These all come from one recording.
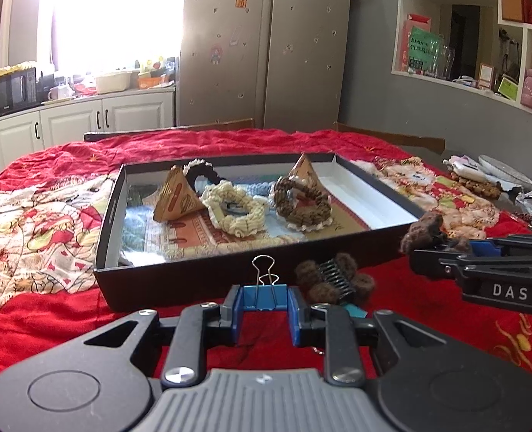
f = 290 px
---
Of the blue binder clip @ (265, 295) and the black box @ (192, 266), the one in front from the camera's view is the blue binder clip.
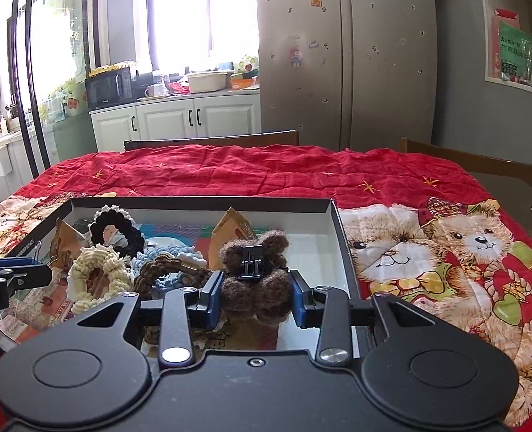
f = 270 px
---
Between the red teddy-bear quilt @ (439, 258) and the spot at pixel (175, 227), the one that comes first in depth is the red teddy-bear quilt @ (439, 258).
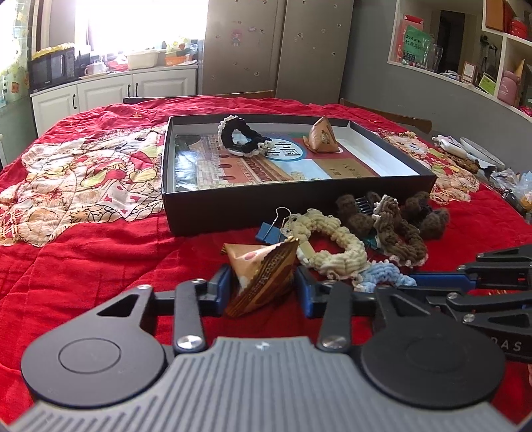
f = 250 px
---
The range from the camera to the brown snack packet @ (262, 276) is 0.13 m.
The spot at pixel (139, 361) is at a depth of 0.05 m.
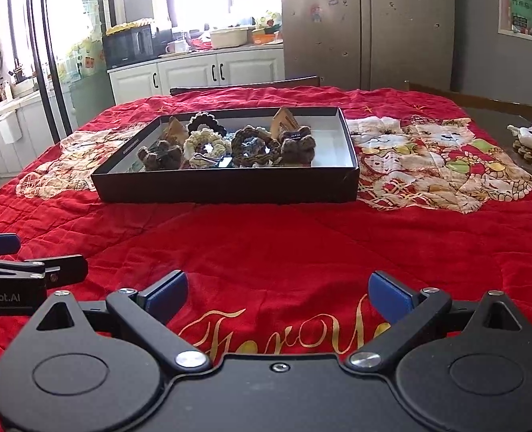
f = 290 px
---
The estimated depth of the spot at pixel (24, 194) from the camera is 0.40 m.
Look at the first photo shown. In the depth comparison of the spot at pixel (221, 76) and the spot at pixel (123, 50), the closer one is the spot at pixel (221, 76).
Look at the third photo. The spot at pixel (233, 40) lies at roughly 1.14 m from the camera.
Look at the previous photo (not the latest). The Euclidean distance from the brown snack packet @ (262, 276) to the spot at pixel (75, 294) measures 0.14 m.
